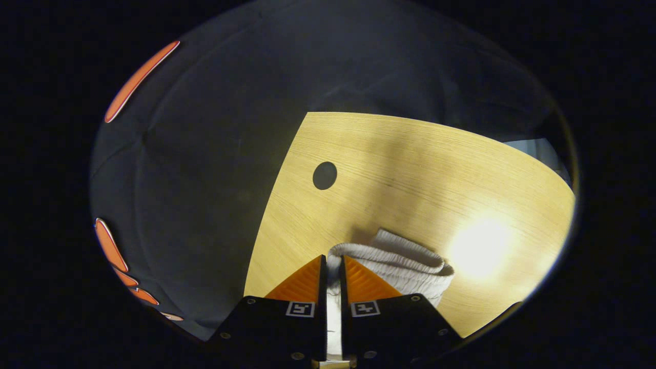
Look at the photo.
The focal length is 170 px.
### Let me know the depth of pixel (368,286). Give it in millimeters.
Roughly 83 mm.

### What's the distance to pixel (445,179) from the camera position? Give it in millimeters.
Roughly 173 mm.

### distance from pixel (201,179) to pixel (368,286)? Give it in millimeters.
Roughly 281 mm.

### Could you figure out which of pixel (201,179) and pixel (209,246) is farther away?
Pixel (209,246).

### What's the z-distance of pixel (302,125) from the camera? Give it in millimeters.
Roughly 366 mm.

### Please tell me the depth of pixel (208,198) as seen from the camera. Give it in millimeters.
Roughly 231 mm.

